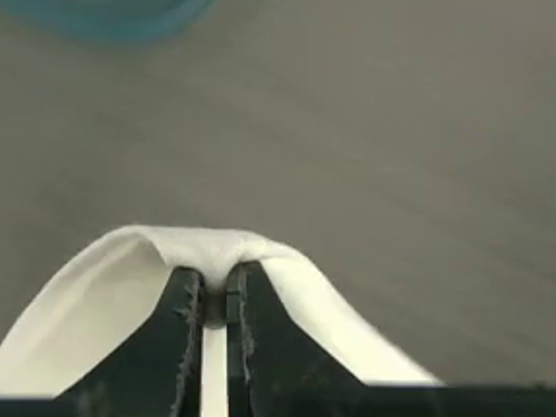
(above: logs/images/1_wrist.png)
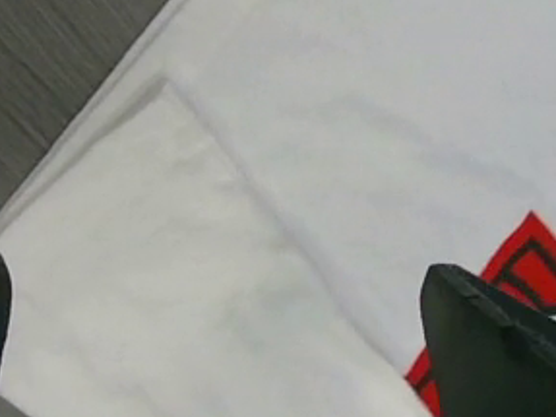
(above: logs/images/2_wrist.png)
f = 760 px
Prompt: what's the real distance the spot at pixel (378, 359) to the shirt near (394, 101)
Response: 13.4 cm

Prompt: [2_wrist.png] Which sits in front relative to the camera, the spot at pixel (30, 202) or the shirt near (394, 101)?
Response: the spot at pixel (30, 202)

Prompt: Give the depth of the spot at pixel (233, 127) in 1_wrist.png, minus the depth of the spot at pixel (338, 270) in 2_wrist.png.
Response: 13.5 cm

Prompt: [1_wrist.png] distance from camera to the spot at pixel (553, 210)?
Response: 54.6 cm

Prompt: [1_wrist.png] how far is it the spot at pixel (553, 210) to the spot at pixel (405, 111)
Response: 12.5 cm

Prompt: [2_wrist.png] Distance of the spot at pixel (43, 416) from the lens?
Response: 33.3 cm

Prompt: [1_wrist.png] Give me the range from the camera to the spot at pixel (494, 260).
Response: 53.2 cm

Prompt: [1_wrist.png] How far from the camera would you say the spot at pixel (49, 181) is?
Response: 48.9 cm

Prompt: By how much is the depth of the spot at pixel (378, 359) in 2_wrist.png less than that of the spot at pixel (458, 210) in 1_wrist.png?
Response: 13.0 cm

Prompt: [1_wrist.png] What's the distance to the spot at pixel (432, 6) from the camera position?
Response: 56.2 cm

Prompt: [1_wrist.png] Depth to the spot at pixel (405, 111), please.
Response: 54.2 cm

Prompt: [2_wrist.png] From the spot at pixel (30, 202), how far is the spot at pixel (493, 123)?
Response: 23.9 cm

